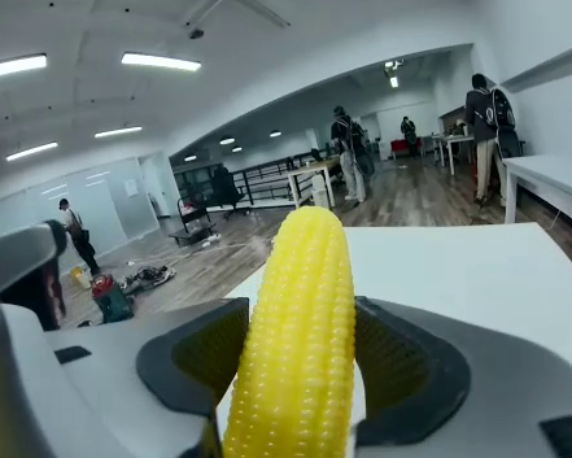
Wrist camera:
How far apart, point to point, are the surface at (350, 155) and the surface at (348, 169)?

It comes to 0.25 meters.

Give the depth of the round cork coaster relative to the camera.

No round cork coaster in view, so I can't say.

What's the range from the camera to the corn cob?

Approximately 0.08 meters.

